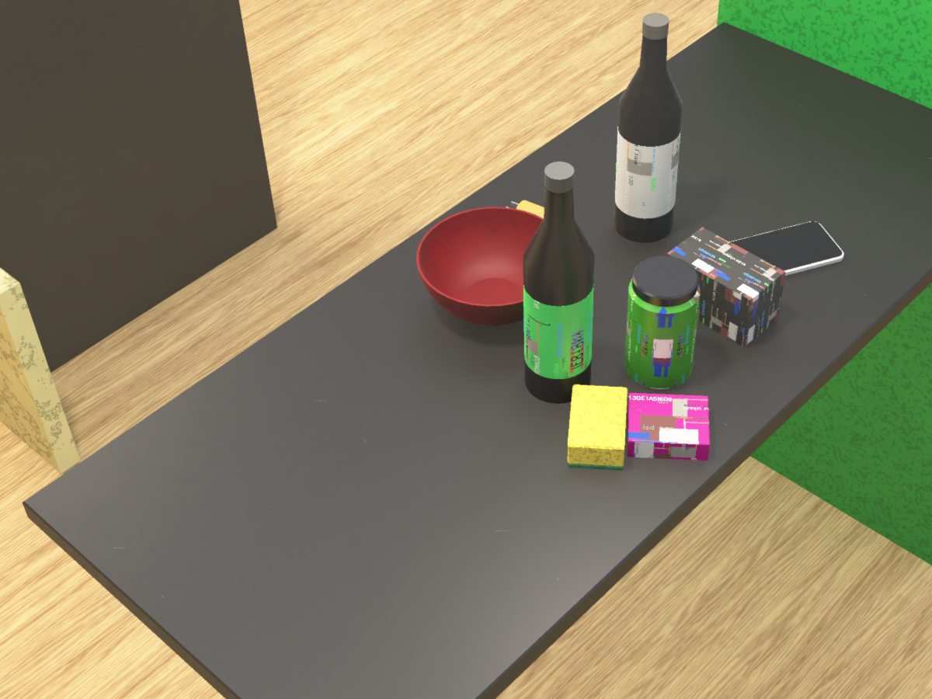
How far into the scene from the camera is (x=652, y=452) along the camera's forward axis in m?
1.55

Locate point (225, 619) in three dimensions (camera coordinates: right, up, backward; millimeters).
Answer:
(-240, -270, -1432)

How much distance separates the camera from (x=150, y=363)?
9.756 feet

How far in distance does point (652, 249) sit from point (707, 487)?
0.39 meters

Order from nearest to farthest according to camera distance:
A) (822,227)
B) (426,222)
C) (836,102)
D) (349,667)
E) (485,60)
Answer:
(349,667) → (822,227) → (836,102) → (426,222) → (485,60)

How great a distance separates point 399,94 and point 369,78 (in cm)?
11.3

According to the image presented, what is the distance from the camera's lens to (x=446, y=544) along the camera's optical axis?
1489 mm

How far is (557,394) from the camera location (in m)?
1.62

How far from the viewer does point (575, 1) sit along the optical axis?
12.897 ft

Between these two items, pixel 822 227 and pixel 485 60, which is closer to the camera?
pixel 822 227

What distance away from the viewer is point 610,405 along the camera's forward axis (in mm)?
1572

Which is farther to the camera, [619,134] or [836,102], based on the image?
[836,102]

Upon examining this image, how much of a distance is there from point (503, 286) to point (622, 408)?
274mm

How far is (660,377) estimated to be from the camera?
1616 mm

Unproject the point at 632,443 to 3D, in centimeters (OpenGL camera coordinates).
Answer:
(18.0, -10.1, -154.8)

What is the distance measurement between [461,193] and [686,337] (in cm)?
180.9

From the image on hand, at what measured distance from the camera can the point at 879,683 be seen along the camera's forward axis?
236.1 cm
